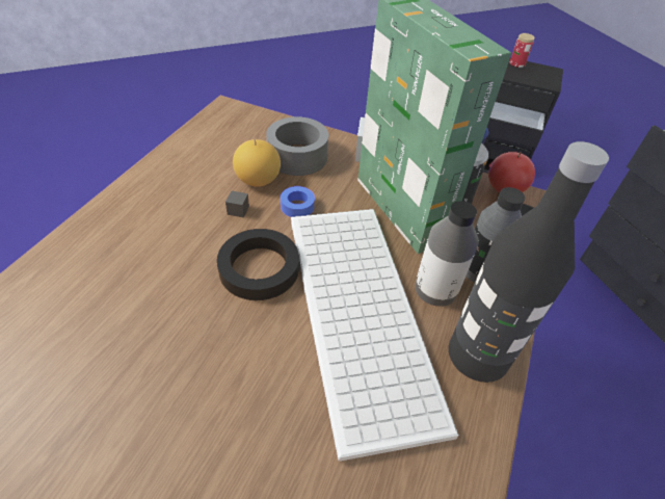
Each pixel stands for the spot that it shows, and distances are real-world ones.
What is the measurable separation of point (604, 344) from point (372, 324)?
1.441 m

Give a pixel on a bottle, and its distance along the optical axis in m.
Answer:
[448,256], 0.559 m

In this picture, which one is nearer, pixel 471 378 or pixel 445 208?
pixel 471 378

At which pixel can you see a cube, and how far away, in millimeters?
[237, 204], 707 millimeters

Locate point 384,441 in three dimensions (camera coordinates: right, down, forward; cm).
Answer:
(5.5, 20.0, 49.0)

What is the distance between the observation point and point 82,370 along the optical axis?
0.542 metres

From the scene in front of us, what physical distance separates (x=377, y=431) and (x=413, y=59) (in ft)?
1.402

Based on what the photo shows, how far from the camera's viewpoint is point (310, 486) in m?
0.471

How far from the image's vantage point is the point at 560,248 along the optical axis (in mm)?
407

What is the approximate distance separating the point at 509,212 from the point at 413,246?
16.1 cm

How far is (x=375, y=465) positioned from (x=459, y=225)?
10.86 inches

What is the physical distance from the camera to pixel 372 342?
0.568 m

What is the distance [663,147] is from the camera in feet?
4.576

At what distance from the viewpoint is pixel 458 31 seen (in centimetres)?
52.4

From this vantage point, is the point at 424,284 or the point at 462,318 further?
the point at 424,284

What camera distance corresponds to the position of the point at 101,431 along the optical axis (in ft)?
1.627

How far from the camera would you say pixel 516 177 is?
0.746m

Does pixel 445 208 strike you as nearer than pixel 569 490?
Yes

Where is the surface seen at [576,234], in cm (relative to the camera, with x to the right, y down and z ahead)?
(106.1, -6.6, 204.8)

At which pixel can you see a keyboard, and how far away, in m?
(367, 339), 0.569 m
